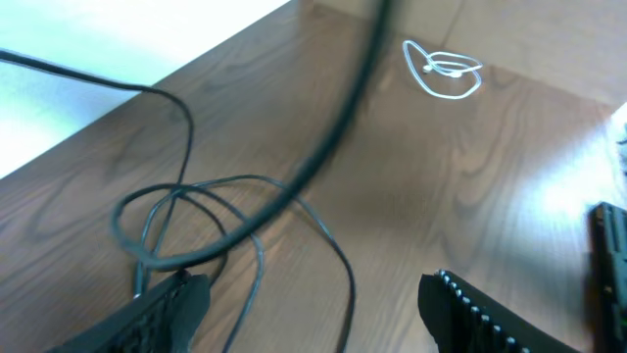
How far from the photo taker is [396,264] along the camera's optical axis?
0.397 meters

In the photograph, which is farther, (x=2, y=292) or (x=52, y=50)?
(x=52, y=50)

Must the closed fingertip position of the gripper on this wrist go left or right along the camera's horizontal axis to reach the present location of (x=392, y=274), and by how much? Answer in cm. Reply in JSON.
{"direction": "right", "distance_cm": 9.4}

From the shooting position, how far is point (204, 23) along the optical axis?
23.59 inches

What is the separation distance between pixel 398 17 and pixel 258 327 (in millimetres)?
773

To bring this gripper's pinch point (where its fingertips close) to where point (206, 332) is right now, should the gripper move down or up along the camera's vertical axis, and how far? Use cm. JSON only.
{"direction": "down", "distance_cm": 12.4}

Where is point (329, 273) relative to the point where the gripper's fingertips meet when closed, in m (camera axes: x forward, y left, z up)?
(0.283, -0.017, -0.081)

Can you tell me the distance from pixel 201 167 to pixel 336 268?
0.237 meters

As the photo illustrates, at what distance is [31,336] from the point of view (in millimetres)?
300

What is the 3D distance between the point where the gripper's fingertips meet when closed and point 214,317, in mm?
282

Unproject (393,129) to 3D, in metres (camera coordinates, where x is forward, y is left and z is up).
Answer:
(0.563, -0.137, 0.083)

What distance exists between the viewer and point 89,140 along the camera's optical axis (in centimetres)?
46.0

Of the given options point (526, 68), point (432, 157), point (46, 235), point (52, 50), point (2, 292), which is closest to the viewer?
point (2, 292)

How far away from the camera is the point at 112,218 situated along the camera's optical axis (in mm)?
388

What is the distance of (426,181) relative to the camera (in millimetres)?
493

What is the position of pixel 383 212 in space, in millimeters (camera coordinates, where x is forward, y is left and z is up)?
(445, -94, -49)

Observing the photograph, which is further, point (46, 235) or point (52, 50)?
point (52, 50)

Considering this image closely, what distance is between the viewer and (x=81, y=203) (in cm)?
39.5

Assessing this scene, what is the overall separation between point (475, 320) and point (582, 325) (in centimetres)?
44.0

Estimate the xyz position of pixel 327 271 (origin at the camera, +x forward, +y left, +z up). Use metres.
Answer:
(0.380, -0.014, -0.112)

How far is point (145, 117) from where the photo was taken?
50.3cm

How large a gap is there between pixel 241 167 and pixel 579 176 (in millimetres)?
572

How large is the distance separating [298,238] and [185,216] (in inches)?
5.73

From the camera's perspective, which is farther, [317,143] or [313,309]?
[317,143]

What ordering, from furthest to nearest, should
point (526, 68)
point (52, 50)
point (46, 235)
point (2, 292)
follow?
point (526, 68) → point (52, 50) → point (46, 235) → point (2, 292)

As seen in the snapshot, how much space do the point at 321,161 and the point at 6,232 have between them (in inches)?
15.55

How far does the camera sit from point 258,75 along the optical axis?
0.613m
